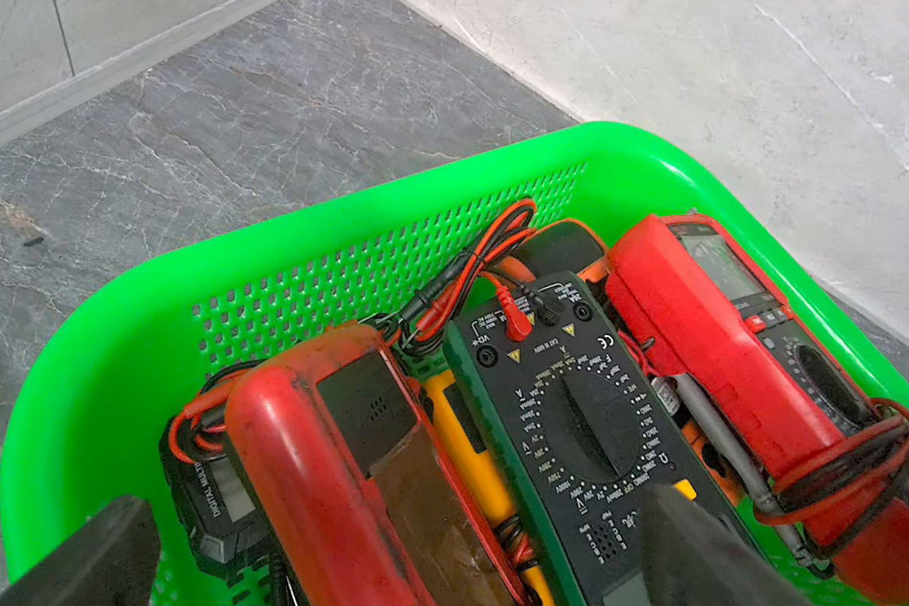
Is the lead-wrapped red multimeter at (712, 337) positioned less than 40 centimetres from the arm's fingertips? Return a boolean.
Answer: true
Compute the distance along the gripper's forward axis from the finger tips to the green basket at (108, 368). I need it in centimetres. Reply in plain English.
Answer: Approximately 7.9 centimetres.
I need the approach-axis distance from the fingertips to the scuffed red multimeter at (337, 513). I need it in centimetres. Reply in plain English.
Answer: Estimated 4.0 centimetres.
What is the depth gap between the gripper fingertips and the dark green multimeter at (562, 399), along the approach direction only? I need it in centimetres. Reply in plain English.
Answer: Something like 11.2 centimetres.
For alignment with the scuffed red multimeter at (337, 513), would you move the gripper left or right? Reply in plain English.
Answer: Left, judging by the image.
